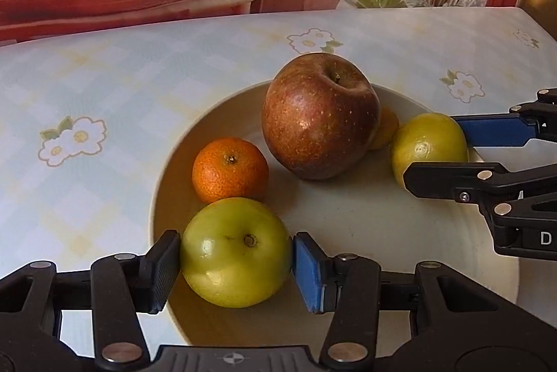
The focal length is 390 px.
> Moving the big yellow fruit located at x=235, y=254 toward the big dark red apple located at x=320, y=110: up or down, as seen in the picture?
Up.
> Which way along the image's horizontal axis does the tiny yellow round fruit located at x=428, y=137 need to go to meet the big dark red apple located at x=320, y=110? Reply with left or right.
Left.
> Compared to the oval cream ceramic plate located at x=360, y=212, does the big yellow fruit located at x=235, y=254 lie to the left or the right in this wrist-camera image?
Left.
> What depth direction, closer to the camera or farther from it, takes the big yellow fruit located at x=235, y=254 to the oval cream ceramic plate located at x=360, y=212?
Farther.
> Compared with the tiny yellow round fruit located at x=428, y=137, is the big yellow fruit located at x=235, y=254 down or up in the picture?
Down.
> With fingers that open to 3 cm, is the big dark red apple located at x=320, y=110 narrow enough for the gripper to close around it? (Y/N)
N.
